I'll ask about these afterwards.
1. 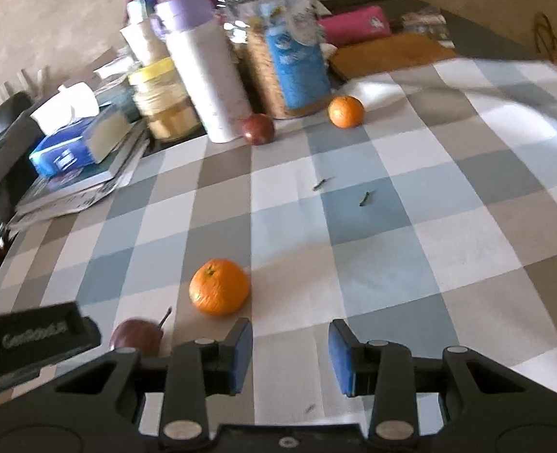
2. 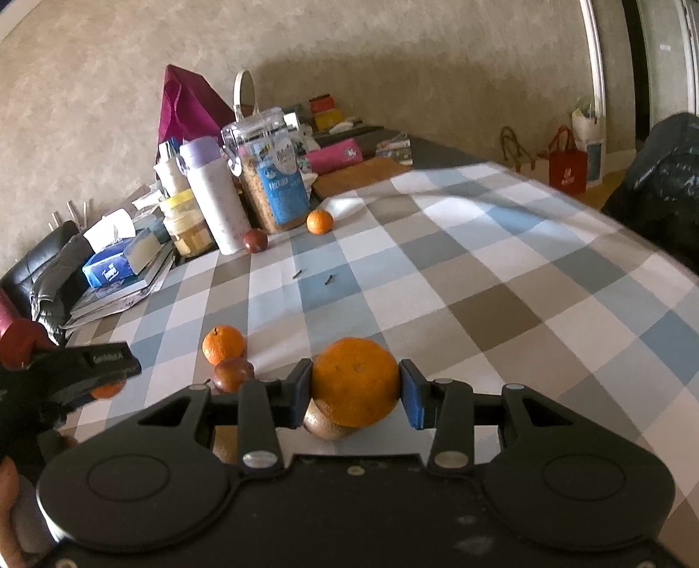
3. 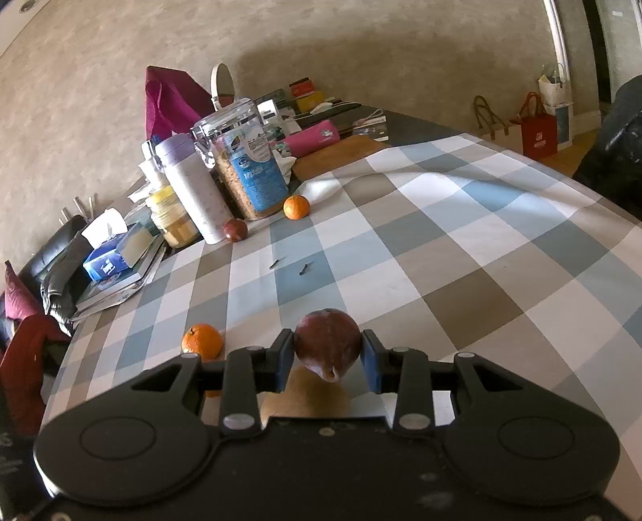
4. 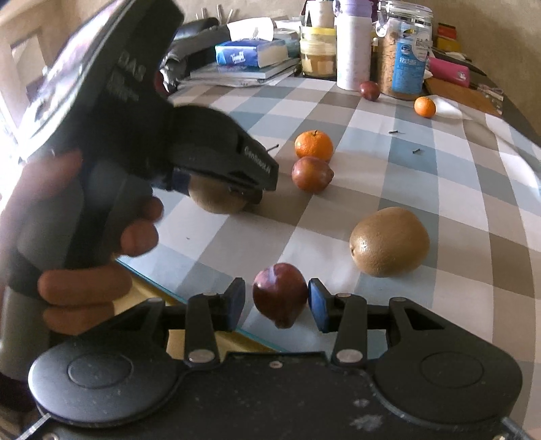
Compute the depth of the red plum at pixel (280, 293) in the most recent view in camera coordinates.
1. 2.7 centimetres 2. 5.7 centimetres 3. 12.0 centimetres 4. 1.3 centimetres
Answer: 3.
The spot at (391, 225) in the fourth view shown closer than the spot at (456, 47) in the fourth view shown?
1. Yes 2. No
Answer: 1.
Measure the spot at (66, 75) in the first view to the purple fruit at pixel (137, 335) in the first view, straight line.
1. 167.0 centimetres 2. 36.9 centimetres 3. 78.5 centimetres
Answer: 1.
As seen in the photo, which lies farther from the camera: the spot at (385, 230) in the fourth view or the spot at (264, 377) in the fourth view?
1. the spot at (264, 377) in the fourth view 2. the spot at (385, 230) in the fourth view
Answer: 2.
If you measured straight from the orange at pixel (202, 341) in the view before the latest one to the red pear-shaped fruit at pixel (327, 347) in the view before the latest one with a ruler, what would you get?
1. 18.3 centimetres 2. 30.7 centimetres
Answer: 1.
